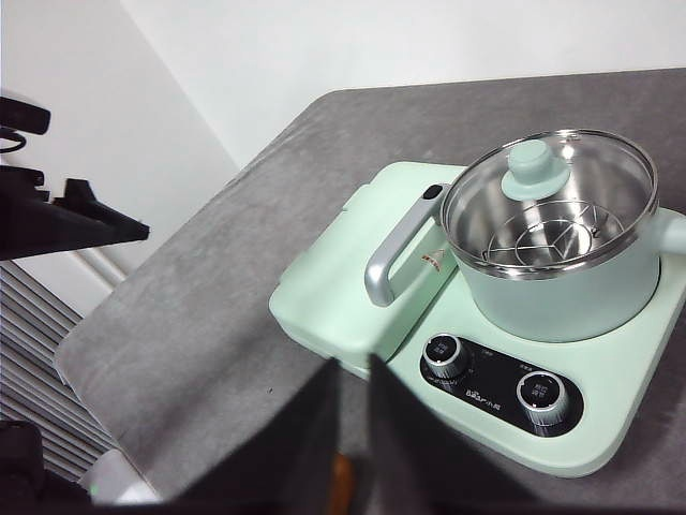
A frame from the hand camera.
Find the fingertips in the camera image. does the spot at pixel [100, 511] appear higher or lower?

lower

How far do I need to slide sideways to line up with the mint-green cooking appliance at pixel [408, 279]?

53 mm right

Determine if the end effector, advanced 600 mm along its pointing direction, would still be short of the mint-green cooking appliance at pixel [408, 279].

no

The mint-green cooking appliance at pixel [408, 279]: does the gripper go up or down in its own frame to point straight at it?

down

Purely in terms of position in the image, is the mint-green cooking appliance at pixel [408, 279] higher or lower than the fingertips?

higher

